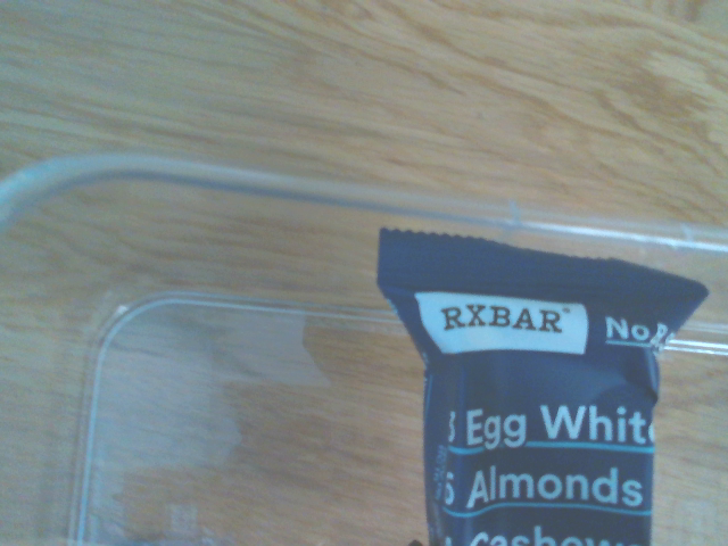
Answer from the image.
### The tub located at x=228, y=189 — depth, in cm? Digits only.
22.0

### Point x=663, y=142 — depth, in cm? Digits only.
25.3

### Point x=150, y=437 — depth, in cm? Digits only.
20.5

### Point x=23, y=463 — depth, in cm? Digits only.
19.7

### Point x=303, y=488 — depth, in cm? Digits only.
21.1

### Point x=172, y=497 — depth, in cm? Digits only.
20.3

